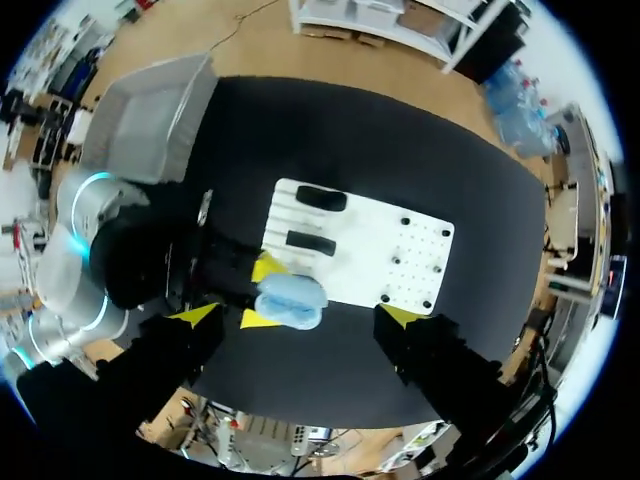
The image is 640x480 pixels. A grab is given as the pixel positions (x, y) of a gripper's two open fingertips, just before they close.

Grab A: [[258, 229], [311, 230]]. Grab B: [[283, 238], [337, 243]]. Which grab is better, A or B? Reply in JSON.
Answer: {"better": "B", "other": "finger_hits_object"}

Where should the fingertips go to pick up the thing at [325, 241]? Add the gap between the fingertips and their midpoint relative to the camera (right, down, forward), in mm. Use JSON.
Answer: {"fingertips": [[281, 236], [340, 248]], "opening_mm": 84, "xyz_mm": [5, 13, 293]}

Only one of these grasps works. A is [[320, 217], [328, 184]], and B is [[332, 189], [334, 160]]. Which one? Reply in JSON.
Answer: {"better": "A", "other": "finger_hits_object"}

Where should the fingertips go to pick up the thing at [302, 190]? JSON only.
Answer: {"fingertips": [[317, 217], [323, 184]]}

